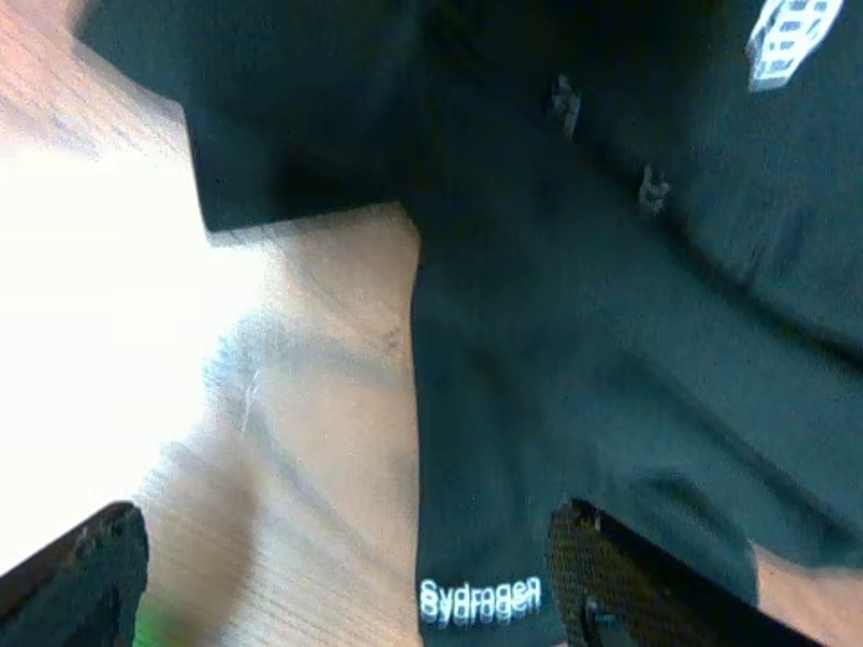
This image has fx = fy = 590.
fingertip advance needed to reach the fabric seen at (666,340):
12.7 cm
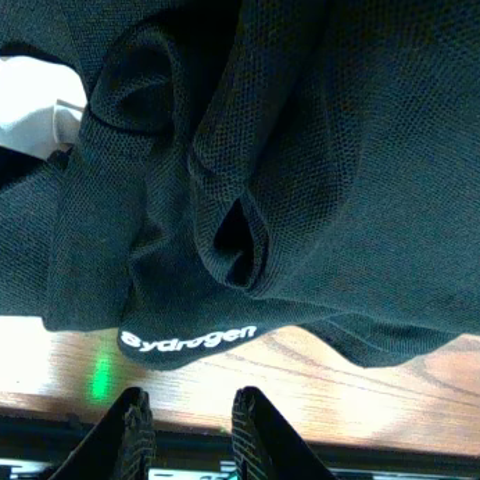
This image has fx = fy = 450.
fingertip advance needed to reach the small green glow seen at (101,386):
14.1 cm
